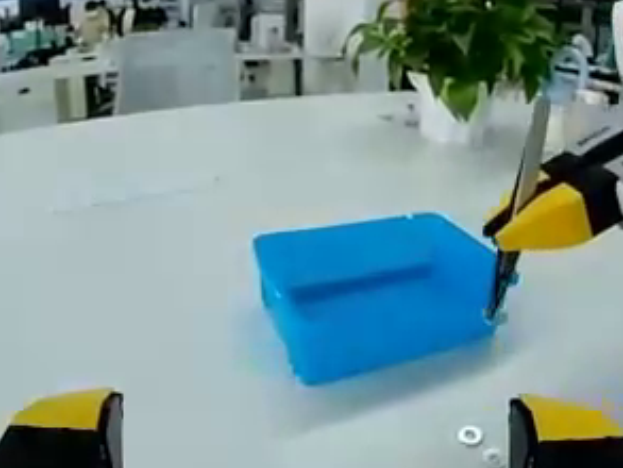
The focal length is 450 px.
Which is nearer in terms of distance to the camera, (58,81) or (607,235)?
(607,235)

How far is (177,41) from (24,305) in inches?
59.05

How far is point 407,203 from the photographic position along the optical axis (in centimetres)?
56.5

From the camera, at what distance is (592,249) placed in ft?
1.447

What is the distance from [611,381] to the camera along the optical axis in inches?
10.32

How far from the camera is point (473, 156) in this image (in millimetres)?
756

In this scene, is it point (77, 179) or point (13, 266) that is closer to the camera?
point (13, 266)

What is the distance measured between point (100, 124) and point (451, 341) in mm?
947

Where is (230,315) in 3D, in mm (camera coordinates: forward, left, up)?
(353, 64, -66)

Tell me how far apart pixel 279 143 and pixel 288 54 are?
8.414 feet

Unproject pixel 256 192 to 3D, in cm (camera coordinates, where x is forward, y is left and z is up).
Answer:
(58.8, 7.3, 5.4)

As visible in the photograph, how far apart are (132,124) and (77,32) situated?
4.507 m

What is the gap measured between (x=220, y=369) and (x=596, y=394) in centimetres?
26.3

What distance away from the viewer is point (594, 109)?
576mm

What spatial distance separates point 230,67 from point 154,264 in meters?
1.458

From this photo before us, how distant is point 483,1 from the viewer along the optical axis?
66.1 cm

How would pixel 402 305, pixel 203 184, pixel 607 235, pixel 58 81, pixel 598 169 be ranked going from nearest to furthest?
pixel 598 169 → pixel 402 305 → pixel 607 235 → pixel 203 184 → pixel 58 81

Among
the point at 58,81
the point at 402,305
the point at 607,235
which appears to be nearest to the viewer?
the point at 402,305

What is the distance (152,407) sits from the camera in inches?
10.20

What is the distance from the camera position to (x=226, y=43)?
1651mm

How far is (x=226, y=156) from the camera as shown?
0.738 meters

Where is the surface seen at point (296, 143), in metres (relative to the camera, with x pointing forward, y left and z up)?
(0.808, 0.027, 0.164)

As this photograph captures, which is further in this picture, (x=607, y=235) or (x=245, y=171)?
(x=245, y=171)
